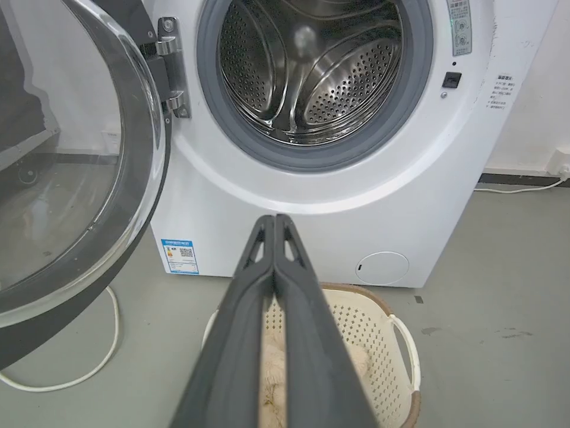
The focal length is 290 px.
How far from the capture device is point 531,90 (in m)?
0.890

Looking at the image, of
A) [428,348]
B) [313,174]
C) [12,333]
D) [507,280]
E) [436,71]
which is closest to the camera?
[12,333]

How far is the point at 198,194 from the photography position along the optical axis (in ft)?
1.763

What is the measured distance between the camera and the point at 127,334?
0.593 m

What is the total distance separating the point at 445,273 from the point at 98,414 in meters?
0.806

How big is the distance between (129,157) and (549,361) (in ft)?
2.798

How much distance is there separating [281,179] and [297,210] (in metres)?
0.066

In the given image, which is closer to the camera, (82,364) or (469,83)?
(469,83)

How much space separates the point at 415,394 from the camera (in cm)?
37.9

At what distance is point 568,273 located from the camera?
0.762 m

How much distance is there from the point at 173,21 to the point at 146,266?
1.866 feet

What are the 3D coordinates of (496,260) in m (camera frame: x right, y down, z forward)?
(0.584, 0.130, 0.798)

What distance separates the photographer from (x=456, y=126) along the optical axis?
44.3 centimetres

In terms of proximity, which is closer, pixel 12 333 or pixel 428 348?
pixel 12 333

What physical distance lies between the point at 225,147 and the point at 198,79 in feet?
0.376

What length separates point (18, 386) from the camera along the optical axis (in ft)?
1.648

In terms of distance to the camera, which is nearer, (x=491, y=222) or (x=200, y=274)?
(x=200, y=274)

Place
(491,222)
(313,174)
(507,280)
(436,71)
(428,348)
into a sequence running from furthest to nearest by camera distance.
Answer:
(491,222) > (507,280) > (428,348) > (313,174) > (436,71)

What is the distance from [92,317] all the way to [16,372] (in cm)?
15.4

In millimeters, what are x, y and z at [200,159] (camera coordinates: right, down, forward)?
(-150, -96, 509)

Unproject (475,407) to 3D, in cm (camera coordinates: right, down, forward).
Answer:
(34.0, 34.7, 51.3)

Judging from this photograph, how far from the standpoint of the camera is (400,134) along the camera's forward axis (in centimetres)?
47.0

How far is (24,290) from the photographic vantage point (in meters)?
0.247
